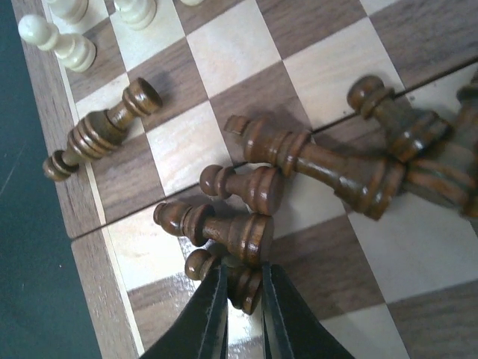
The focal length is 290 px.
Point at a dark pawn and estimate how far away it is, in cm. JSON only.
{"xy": [412, 129], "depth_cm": 7.8}
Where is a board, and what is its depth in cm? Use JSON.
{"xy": [382, 280], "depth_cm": 9.1}
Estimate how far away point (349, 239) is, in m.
0.09
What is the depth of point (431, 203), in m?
0.09
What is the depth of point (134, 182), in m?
0.12
